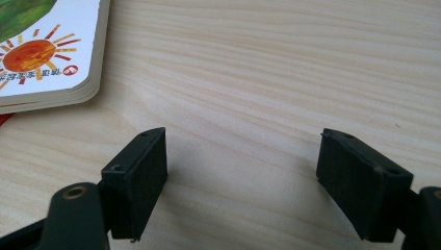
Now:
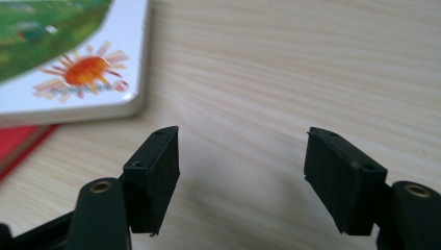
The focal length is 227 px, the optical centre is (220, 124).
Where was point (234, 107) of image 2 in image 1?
[201, 91]
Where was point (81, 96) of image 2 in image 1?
[22, 81]
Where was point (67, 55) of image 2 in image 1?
[10, 41]
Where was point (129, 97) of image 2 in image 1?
[82, 83]
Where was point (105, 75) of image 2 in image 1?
[53, 60]
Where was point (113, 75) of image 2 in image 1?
[63, 59]
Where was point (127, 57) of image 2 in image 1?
[80, 41]
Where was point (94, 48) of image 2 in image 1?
[42, 32]
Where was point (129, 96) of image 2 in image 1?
[82, 82]
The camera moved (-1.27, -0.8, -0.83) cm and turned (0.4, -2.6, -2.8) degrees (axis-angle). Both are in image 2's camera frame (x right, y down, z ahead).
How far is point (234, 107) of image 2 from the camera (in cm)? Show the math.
Match in image 1: (201, 91)
Lens distortion: small
Without the rotation = (201, 91) rotated by (-0.4, 2.6, 2.8) degrees = (213, 92)
Disparity in x = 213 - 234 = -21 px
Pixels from centre = 213 - 220 = -7 px
Depth = (focal length × move right - pixels from centre × move ahead) / disparity = (227 × (-1.27) - (-7) × (-0.83)) / (-21) = (-288.29 - 5.81) / (-21) = -294.1 / (-21) = 14.0 cm
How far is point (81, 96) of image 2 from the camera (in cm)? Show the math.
Match in image 1: (22, 81)
Lens distortion: small
Without the rotation = (22, 81) rotated by (-0.4, 2.6, 2.8) degrees = (42, 75)
Disparity in x = 42 - 81 = -39 px
Pixels from centre = 42 - 220 = -178 px
Depth = (focal length × move right - pixels from centre × move ahead) / disparity = (227 × (-1.27) - (-178) × (-0.83)) / (-39) = (-288.29 - 147.74) / (-39) = -436.03 / (-39) = 11.2 cm
